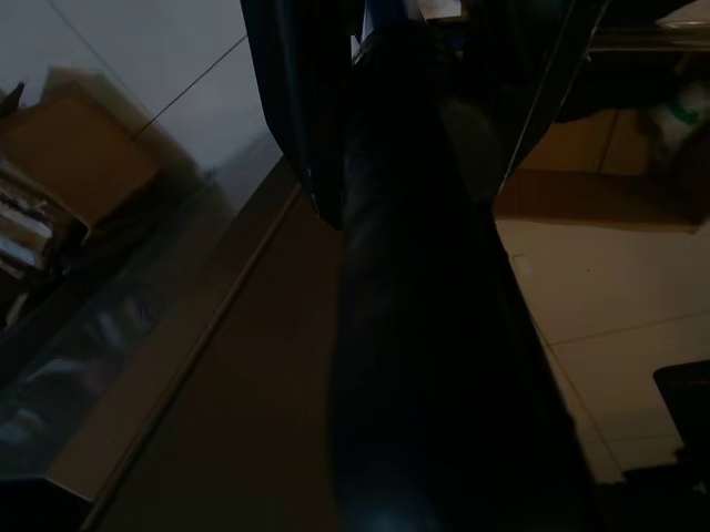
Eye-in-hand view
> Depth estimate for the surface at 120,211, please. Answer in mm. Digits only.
916
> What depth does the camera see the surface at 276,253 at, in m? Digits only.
0.546
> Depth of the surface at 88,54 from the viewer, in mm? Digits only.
888
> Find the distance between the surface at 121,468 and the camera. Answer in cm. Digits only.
33.9
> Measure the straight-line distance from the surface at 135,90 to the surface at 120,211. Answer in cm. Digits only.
25.6
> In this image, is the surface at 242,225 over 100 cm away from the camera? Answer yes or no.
No
